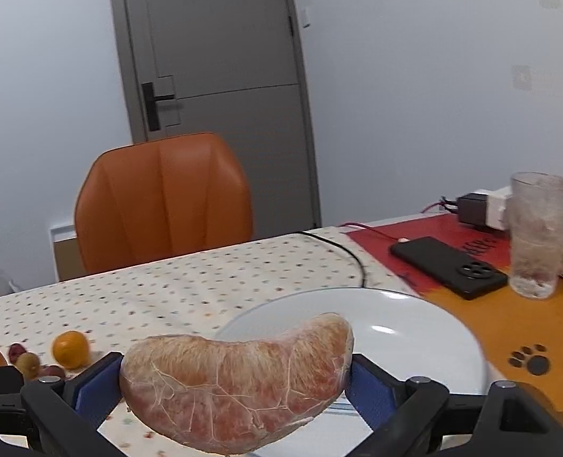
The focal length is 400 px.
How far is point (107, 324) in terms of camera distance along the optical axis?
0.422 m

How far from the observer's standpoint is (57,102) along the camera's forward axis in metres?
1.643

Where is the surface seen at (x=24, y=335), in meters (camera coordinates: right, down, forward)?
(-0.317, 0.128, 0.404)

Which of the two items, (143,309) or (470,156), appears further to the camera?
(470,156)

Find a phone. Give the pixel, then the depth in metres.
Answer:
(447, 266), 0.458 metres

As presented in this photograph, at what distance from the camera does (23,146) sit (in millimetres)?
1638

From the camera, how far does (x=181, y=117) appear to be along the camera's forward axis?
1841 millimetres

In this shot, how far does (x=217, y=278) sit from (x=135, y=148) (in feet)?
2.366

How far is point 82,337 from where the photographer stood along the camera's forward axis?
34.3cm

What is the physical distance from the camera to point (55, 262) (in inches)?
68.33

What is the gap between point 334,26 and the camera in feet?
4.953

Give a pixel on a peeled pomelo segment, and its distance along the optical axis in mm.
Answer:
(237,386), 103 mm

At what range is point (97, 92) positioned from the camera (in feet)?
5.559

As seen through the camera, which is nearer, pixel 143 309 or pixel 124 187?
pixel 143 309

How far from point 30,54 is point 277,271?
5.983 feet

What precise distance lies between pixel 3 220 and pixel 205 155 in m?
1.380

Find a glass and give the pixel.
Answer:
(540, 234)

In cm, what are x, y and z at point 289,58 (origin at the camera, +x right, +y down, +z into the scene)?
(5.7, -87.5, 191.4)

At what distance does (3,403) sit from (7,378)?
8.3 cm

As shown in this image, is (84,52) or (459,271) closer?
(459,271)
